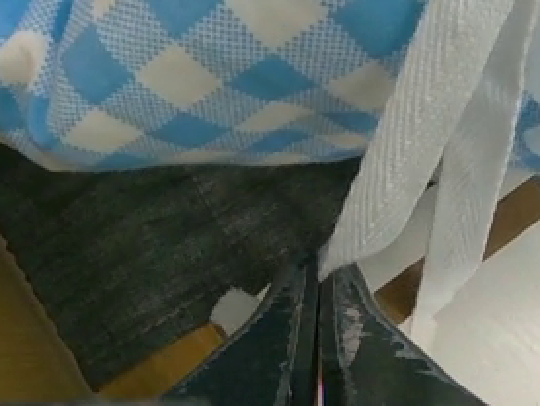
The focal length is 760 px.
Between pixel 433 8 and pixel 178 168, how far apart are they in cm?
12.4

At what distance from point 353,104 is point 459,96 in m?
0.02

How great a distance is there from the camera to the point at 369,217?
11.1cm

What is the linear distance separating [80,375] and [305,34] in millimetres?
129

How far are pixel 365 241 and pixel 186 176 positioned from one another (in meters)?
0.10

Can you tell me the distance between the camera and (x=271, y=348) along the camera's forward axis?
0.10 m

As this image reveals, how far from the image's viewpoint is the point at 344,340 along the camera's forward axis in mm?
98

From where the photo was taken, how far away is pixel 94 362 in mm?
195

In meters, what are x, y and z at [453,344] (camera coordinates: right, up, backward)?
(0.064, -0.049, -0.264)

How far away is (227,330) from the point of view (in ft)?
0.64

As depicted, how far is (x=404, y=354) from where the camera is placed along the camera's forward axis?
0.09m

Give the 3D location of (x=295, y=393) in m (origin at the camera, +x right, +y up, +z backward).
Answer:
(0.003, -0.020, -0.082)

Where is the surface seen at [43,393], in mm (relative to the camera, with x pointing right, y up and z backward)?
(-50, -42, -175)

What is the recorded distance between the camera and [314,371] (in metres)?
0.09

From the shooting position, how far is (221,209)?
0.663ft

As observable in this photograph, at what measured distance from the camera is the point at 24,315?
0.19m

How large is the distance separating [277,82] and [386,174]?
0.067ft

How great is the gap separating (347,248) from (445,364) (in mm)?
159
